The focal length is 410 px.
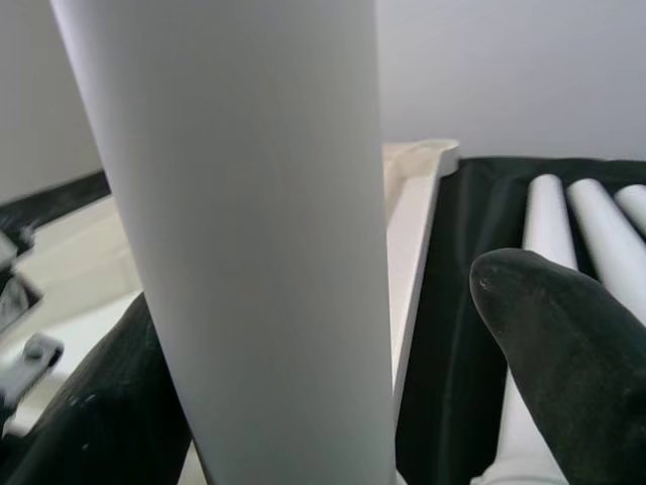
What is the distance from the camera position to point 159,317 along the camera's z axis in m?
0.062

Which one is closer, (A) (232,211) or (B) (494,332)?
(A) (232,211)

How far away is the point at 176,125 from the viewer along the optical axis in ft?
0.199

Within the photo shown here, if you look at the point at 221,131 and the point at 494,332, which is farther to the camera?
the point at 494,332

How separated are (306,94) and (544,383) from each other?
0.064 metres

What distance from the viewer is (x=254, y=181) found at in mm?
63

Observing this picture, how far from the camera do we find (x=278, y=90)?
61mm

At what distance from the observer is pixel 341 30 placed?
2.43 inches

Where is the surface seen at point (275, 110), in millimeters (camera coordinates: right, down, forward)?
(-7, -19, 61)

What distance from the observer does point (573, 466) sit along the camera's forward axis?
65mm

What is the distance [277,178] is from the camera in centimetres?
6.4

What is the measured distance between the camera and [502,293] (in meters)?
0.085

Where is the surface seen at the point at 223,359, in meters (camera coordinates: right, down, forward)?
(-0.015, 0.018, 0.061)

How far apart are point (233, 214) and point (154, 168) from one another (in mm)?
14

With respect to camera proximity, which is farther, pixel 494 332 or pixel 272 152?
pixel 494 332

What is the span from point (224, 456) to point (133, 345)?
0.076 feet

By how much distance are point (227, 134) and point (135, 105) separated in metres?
0.014

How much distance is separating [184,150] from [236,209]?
1.2cm

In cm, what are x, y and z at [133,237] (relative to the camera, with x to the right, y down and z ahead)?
(-3.0, 0.0, 6.4)

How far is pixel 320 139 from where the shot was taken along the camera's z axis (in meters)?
0.064

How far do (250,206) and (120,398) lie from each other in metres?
0.033
